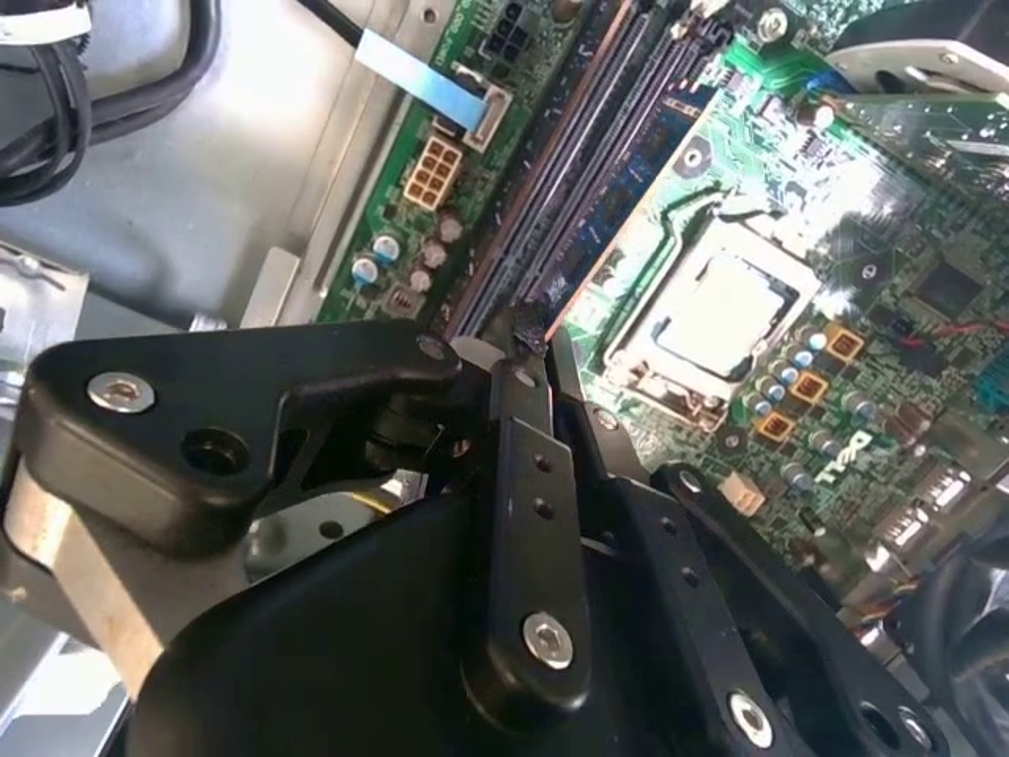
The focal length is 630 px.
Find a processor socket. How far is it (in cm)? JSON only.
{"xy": [727, 298], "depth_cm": 20.5}
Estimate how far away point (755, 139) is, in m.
0.187
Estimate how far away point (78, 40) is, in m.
0.163
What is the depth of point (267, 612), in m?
0.060
